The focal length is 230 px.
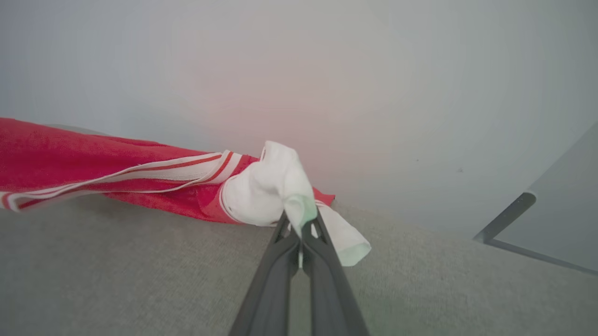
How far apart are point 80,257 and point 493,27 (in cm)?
45.2

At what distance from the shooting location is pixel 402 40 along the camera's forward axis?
0.259m

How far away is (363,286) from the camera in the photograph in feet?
0.622

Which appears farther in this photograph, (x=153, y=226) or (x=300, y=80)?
(x=300, y=80)

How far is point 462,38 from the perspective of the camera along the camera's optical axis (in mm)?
238

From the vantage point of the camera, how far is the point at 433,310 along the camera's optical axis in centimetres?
17.9

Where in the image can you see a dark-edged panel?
(511, 217)

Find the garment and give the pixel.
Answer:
(93, 158)

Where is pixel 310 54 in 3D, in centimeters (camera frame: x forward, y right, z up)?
(30.6, 1.7, 15.0)

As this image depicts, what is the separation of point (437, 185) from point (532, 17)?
0.838 feet

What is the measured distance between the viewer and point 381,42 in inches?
10.54

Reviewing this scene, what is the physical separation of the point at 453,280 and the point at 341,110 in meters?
0.252

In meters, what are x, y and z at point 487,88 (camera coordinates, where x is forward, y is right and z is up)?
(0.262, 0.224, 0.092)

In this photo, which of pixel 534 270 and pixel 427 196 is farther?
pixel 427 196

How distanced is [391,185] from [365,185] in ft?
0.155

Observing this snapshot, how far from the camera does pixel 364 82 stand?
0.308 m

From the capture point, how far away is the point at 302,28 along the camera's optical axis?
286mm

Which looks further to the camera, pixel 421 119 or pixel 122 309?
pixel 421 119

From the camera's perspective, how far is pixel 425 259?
213 millimetres
